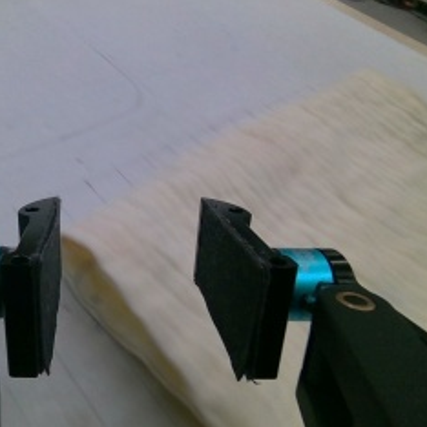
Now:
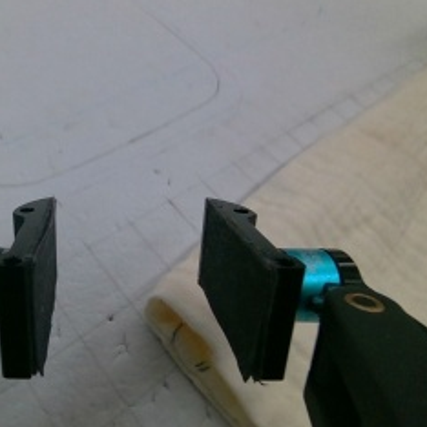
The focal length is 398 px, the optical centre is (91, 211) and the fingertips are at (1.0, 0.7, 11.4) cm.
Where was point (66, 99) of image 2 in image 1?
[12, 105]
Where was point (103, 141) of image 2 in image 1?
[38, 137]
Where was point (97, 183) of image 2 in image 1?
[29, 167]
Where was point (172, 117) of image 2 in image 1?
[97, 122]
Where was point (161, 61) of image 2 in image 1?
[94, 80]
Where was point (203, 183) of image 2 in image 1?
[116, 170]
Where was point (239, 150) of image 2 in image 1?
[149, 147]
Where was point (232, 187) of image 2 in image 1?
[140, 174]
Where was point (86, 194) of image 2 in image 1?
[20, 174]
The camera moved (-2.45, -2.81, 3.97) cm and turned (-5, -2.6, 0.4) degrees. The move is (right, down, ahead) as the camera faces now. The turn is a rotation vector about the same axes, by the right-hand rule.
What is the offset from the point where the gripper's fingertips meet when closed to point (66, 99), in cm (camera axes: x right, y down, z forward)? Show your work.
In image 1: (12, 105)
Lens distortion: small
Corrected for the turn = (12, 105) rotated by (5, 2.6, -0.4) degrees = (28, 68)
Disparity in x = 28 − 66 = -38 px
Pixels from centre = 28 − 91 = -63 px
Depth = (focal length × move right − pixels from centre × move ahead) ÷ disparity = (398 × (-2.45) − (-63) × 3.97) ÷ (-38) = (-975.1 − (-250.11)) ÷ (-38) = -724.99 ÷ (-38) = 19.1 cm
Right of the camera = (x − centre x) × depth ÷ focal length = (66 − 91) × 19.1 ÷ 398 = -1.2 cm
Down from the camera = (y − centre y) × depth ÷ focal length = (99 − 211) × 19.1 ÷ 398 = -5.4 cm
From the fingertips = (right, down, depth) − fingertips = (-1.2, -5.4, 19.1) − (1.0, 0.7, 11.4) = (-2.2, -6.1, 7.7) cm
Between the fingers? no
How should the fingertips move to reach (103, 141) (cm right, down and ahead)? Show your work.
In image 1: (38, 137)
Lens distortion: small
Corrected for the turn = (38, 137) rotated by (5, 2.6, -0.4) degrees = (55, 101)
Disparity in x = 55 − 103 = -48 px
Pixels from centre = 55 − 91 = -36 px
Depth = (focal length × move right − pixels from centre × move ahead) ÷ disparity = (398 × (-2.45) − (-36) × 3.97) ÷ (-48) = (-975.1 − (-142.92)) ÷ (-48) = -832.18 ÷ (-48) = 17.3 cm
Right of the camera = (x − centre x) × depth ÷ focal length = (103 − 91) × 17.3 ÷ 398 = 0.5 cm
Down from the camera = (y − centre y) × depth ÷ focal length = (141 − 211) × 17.3 ÷ 398 = -3.0 cm
From the fingertips = (right, down, depth) − fingertips = (0.5, -3.0, 17.3) − (1.0, 0.7, 11.4) = (-0.5, -3.7, 5.9) cm
Between the fingers? no
